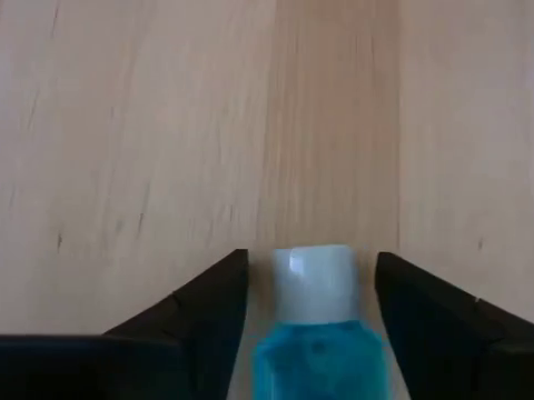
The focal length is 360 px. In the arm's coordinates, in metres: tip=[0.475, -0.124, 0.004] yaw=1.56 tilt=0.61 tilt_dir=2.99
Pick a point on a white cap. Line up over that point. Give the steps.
White cap: pixel (316, 285)
Spot straight below the gripper: (311, 266)
Offset right in the picture ≈ 0.000 m
Offset up in the picture ≈ -0.006 m
Picture right, in the arm's axes = (cos(yaw), sin(yaw)) = (cos(1.56), sin(1.56)) = (0.011, 1.000)
Picture up, in the arm's axes = (-sin(yaw), cos(yaw)) = (-1.000, 0.011)
Move = offset right * picture right + offset up * picture up = 0.000 * (0.011, 1.000) + (-0.006) * (-1.000, 0.011) = (0.006, 0.000) m
Goal = tip + move = (0.475, -0.124) + (0.006, 0.000) = (0.481, -0.124) m
Length of the move = sqrt(0.006^2 + 0.000^2) = 0.006 m
Lined up before moving (within 0.02 m)? 0.006 < 0.02, so yes
